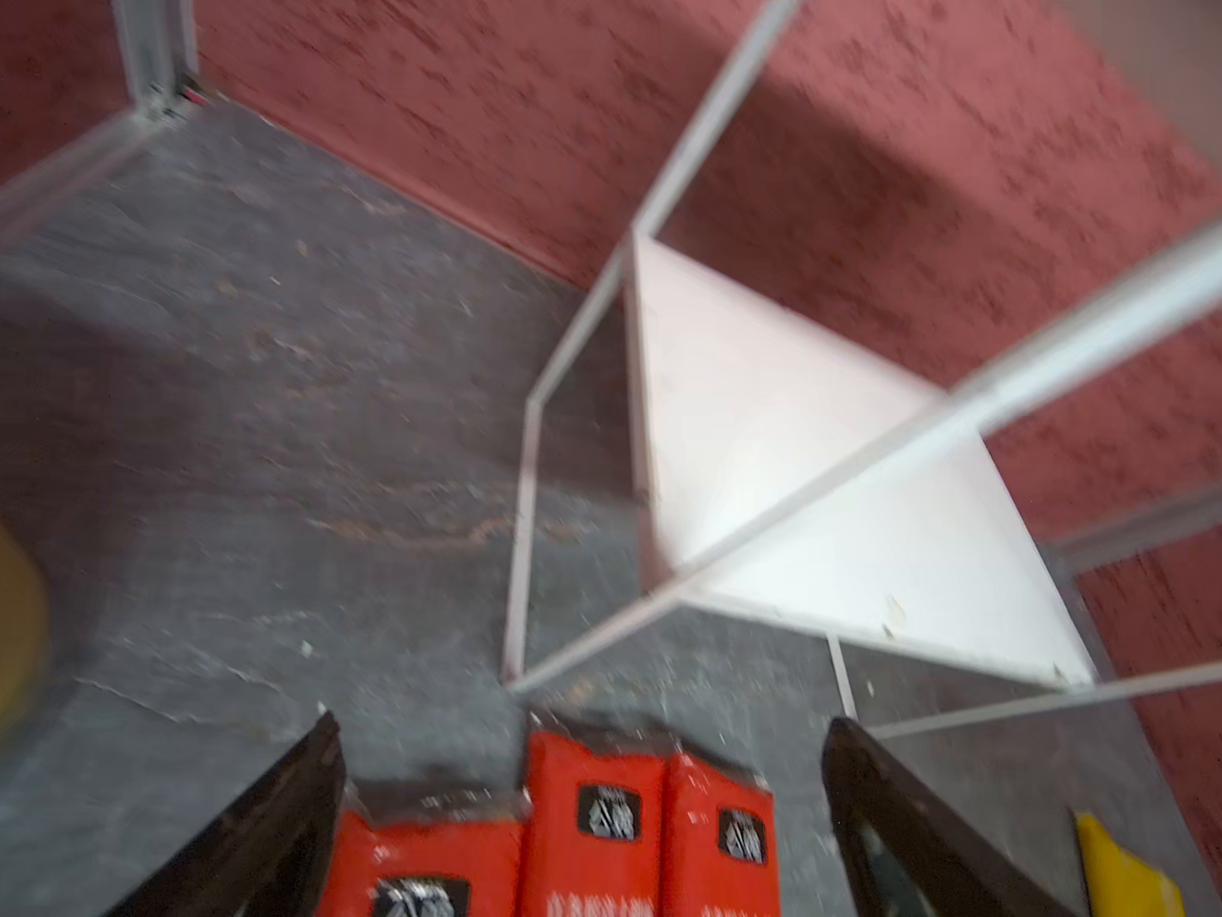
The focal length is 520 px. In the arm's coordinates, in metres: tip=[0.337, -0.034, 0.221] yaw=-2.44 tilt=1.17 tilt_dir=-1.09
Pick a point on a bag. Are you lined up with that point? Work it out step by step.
Bag: pixel (432, 864)
Where the gripper would land, going straight down: (384, 827)
Gap right in the picture: about 0.022 m
Gap up in the picture: about -0.012 m
Picture right, in the arm's axes = (cos(yaw), sin(yaw)) = (cos(-2.44), sin(-2.44)) = (-0.764, -0.645)
Picture up, in the arm's axes = (-sin(yaw), cos(yaw)) = (0.645, -0.764)
Move = gap right * picture right + gap up * picture up = 0.022 * (-0.764, -0.645) + (-0.012) * (0.645, -0.764) = (-0.025, -0.005) m
Target = tip + move = (0.337, -0.034) + (-0.025, -0.005) = (0.312, -0.039) m
Length of the move = sqrt((-0.025)^2 + (-0.005)^2) = 0.025 m
Lined up (within 0.02 m)? 0.025 >= 0.02, so no
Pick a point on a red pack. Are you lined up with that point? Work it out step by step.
Red pack: pixel (718, 807)
Where the gripper would land, going straight down: (384, 827)
Gap right in the picture: about 0.175 m
Gap up in the picture: about 0.010 m
Picture right, in the arm's axes = (cos(yaw), sin(yaw)) = (cos(-2.44), sin(-2.44)) = (-0.764, -0.645)
Picture up, in the arm's axes = (-sin(yaw), cos(yaw)) = (0.645, -0.764)
Move = gap right * picture right + gap up * picture up = 0.175 * (-0.764, -0.645) + 0.010 * (0.645, -0.764) = (-0.127, -0.121) m
Target = tip + move = (0.337, -0.034) + (-0.127, -0.121) = (0.210, -0.155) m
Length of the move = sqrt((-0.127)^2 + (-0.121)^2) = 0.175 m
Lined up (within 0.02 m)? 0.175 >= 0.02, so no
